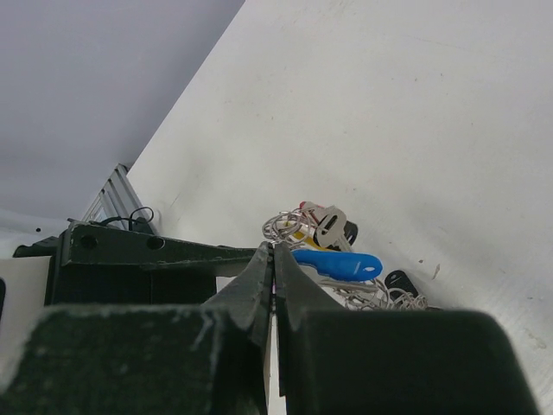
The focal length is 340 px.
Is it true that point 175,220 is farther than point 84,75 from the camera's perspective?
No

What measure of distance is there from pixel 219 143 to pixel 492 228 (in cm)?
41.7

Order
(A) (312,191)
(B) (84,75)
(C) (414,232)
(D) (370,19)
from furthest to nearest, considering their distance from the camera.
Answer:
(B) (84,75) → (D) (370,19) → (A) (312,191) → (C) (414,232)

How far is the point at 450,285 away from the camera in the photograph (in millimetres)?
296

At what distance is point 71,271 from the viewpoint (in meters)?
0.166

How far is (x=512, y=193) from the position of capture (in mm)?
291

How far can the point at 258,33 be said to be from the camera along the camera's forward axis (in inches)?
24.01

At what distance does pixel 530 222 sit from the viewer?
277 millimetres

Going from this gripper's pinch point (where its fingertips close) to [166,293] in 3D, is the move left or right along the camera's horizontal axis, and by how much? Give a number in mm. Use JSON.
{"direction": "left", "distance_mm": 64}

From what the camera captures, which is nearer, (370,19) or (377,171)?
(377,171)

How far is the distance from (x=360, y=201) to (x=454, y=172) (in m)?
0.097

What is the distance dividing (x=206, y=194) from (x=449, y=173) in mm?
357

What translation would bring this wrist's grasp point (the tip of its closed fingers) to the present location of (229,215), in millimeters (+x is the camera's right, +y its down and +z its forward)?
(-70, -9, 347)

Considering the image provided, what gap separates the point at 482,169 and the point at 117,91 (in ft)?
2.216

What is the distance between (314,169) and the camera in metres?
0.429

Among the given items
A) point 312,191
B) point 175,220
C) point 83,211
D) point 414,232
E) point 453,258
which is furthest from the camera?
point 83,211

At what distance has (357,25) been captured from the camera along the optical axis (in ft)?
1.542

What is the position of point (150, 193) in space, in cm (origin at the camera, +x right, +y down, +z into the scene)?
(-24.6, -3.2, 64.9)

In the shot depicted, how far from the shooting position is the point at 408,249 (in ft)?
1.077

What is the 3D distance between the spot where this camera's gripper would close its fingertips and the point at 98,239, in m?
0.095

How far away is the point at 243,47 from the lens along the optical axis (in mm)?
624

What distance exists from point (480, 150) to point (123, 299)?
1.073 ft

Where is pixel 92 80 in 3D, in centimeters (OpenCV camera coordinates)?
(-36.2, -25.2, 65.2)

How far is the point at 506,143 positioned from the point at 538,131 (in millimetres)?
25

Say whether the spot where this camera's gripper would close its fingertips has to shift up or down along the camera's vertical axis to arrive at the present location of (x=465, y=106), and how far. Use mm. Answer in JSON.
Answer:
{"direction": "up", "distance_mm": 123}

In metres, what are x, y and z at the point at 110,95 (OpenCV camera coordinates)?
(-0.343, -0.234, 0.683)

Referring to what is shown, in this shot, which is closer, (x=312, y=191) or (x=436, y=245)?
(x=436, y=245)
